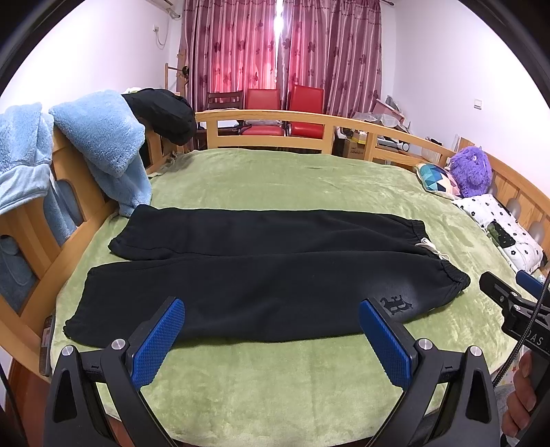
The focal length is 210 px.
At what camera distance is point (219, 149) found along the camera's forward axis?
1096mm

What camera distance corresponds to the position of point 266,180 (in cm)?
84.2

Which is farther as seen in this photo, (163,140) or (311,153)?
(311,153)

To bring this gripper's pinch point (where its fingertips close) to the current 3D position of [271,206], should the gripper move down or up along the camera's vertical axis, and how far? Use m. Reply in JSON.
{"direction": "up", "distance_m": 0.140}

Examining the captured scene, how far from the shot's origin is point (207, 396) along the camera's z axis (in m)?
0.239

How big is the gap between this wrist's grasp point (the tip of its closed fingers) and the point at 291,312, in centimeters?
25.2

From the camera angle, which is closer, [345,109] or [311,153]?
[311,153]

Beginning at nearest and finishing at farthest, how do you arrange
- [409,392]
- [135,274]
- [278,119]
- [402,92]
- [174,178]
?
1. [409,392]
2. [135,274]
3. [174,178]
4. [278,119]
5. [402,92]

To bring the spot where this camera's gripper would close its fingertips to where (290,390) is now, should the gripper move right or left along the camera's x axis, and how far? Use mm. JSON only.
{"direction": "right", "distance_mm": 29}

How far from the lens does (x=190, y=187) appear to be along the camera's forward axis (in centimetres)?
77.4

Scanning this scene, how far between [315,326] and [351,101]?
2618 millimetres

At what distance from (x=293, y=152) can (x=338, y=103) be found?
156.6cm

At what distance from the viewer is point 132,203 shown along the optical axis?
0.584 meters

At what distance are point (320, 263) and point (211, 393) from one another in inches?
12.75

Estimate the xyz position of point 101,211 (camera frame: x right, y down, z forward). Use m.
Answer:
(-0.575, -0.093, 0.541)

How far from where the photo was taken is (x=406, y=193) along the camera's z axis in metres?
0.871

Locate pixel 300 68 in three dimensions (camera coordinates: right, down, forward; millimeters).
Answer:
(325, -1884, 1774)

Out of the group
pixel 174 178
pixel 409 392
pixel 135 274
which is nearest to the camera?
pixel 409 392

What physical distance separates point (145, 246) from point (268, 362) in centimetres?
41.3

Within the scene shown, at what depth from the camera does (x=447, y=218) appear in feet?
2.328

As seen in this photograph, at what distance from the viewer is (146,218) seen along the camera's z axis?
55.7 cm

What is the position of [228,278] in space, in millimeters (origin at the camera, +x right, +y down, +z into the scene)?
(-84, 78, 408)

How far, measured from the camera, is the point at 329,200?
73.6 centimetres

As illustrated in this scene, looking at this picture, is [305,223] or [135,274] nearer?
[135,274]

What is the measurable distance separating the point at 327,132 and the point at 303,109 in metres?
1.168

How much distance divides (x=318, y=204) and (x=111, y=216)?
2.342 feet

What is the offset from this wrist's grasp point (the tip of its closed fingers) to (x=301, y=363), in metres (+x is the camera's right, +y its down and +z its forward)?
(0.048, 0.165, 0.163)
